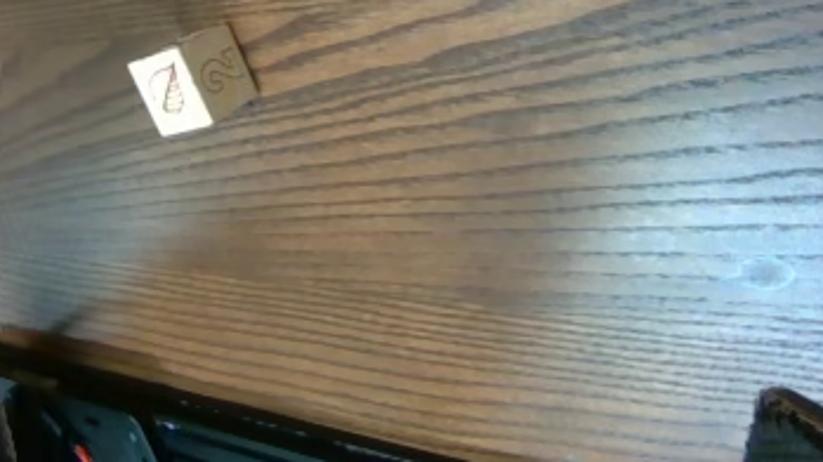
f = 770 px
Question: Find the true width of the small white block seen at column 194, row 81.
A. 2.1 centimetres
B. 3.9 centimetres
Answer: B.

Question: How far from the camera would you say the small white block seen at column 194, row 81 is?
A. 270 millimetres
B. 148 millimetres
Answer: A.

